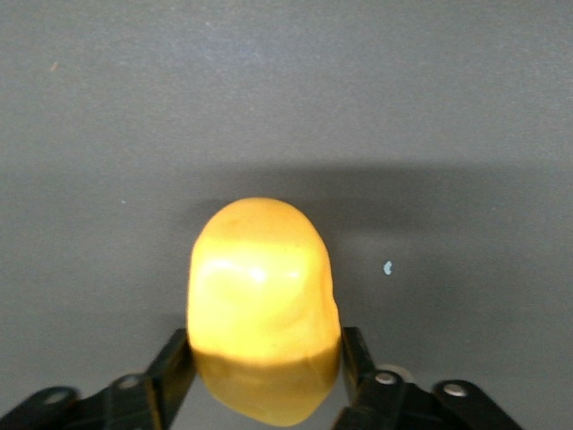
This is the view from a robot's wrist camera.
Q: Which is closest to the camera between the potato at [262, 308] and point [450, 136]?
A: potato at [262, 308]
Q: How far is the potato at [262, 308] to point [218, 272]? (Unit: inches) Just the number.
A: 0.8
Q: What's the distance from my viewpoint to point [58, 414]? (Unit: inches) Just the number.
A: 3.9
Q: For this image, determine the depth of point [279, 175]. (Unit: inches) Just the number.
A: 6.4
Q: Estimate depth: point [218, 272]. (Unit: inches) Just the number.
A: 5.1
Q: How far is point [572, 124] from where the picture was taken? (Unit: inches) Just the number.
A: 6.0
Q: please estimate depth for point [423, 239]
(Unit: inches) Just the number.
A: 6.6
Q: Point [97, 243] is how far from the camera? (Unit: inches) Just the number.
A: 6.8
